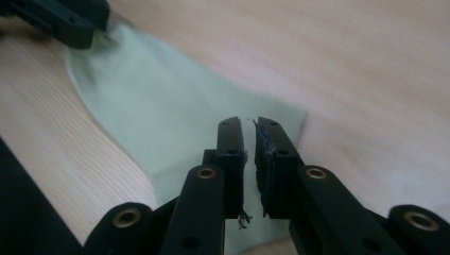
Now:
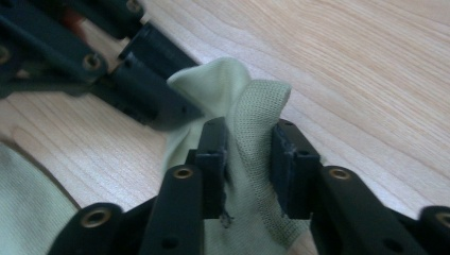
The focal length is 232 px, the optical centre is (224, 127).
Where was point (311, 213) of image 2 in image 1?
on the gripper
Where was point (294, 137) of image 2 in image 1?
on the gripper
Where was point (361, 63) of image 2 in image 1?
out of view
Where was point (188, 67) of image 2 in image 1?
moved
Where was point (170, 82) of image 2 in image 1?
moved
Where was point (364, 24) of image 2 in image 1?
out of view
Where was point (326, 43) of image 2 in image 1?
out of view
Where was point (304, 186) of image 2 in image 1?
on the gripper
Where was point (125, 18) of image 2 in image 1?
moved
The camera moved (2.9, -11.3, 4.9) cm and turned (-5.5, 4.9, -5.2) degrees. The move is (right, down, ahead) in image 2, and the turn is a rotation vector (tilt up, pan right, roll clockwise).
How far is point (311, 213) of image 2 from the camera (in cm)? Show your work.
Match in image 1: it moves with the camera, so can't triangulate
Depth ≈ 7.1 cm
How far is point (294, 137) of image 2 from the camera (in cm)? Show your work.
Match in image 1: it moves with the camera, so can't triangulate
Depth ≈ 7.6 cm
